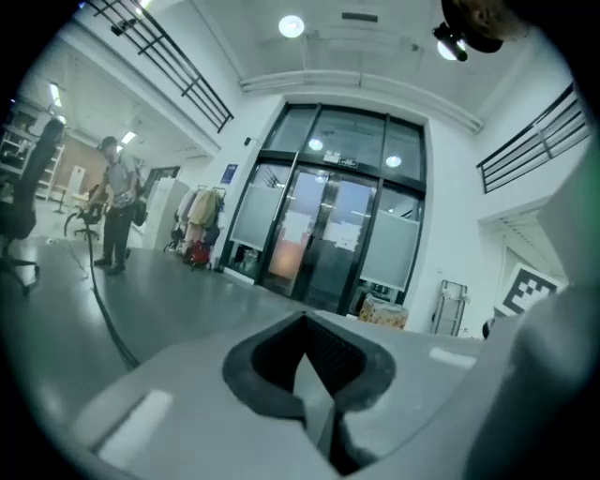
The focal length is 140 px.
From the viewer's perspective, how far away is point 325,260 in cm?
224.2

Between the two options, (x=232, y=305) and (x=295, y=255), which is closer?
(x=232, y=305)

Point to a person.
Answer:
(116,202)

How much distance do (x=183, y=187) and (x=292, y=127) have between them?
280.4 cm

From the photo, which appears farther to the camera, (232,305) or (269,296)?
(269,296)

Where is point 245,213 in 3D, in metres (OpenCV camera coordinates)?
(-1.093, -0.514, 2.663)

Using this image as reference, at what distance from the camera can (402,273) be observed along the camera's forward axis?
6.468 feet

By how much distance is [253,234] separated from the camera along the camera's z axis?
2577 millimetres

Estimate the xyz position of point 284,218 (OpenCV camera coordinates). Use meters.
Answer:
(-0.279, -0.359, 2.460)

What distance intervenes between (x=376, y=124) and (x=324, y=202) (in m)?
2.223

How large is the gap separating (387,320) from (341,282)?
871 millimetres

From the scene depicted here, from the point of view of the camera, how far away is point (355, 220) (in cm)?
220.4

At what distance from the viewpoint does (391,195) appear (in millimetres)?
2153

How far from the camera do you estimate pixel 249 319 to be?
1.364 meters

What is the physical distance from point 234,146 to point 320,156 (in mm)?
1830

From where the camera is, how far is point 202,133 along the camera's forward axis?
2.102m

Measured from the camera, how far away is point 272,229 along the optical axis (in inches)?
95.37

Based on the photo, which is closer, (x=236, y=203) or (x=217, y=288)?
(x=217, y=288)
